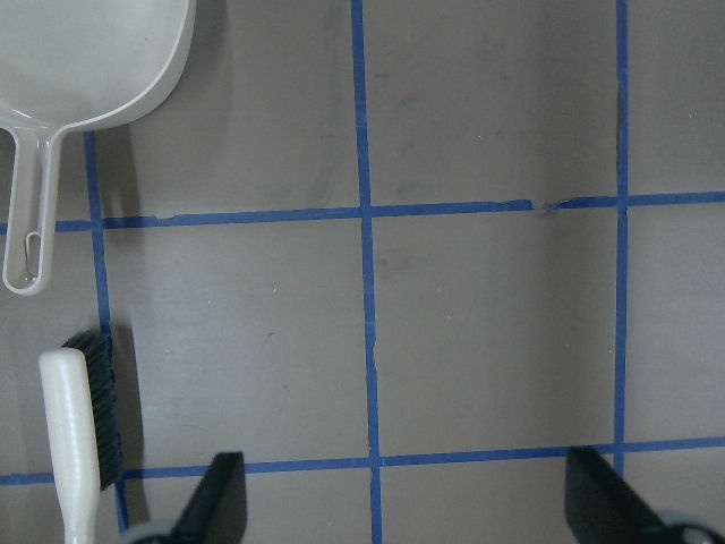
| forward TCP travel left to the dustpan handle near [34, 195] | 24.4 cm |
| gripper lateral delta to the dustpan handle near [34, 195] | 26.4 cm left |
| wrist cam up-down from the gripper's centerline to the dustpan handle near [34, 195] | 9.2 cm up |
